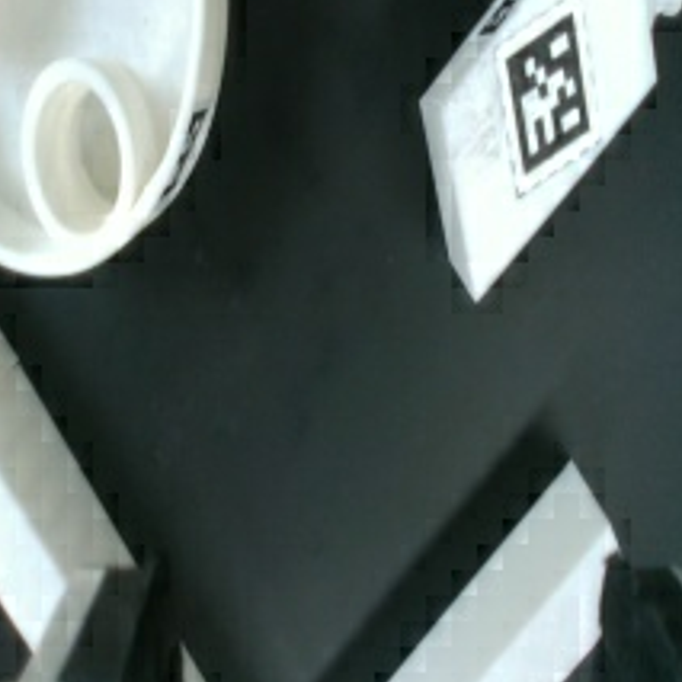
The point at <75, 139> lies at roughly 6.7 inches from the camera.
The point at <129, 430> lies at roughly 7.8 inches from the camera.
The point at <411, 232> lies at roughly 7.3 inches from the camera.
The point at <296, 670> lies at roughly 8.5 inches from the camera.
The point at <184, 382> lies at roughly 7.6 inches from the camera.
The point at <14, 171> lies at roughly 6.6 inches from the camera.
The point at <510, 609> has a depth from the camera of 7.4 inches.
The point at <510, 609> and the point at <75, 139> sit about 7.1 inches from each other.
